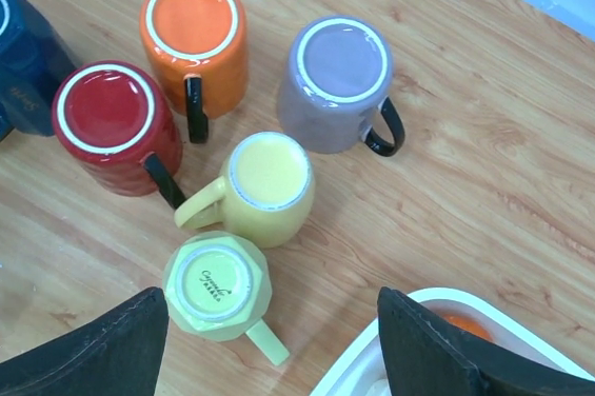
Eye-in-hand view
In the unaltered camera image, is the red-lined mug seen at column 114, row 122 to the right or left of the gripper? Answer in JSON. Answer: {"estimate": "left"}
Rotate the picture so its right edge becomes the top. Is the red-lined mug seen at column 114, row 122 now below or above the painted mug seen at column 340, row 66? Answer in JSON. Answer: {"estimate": "below"}
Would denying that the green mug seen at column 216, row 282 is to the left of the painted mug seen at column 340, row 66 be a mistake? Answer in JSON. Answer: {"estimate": "yes"}
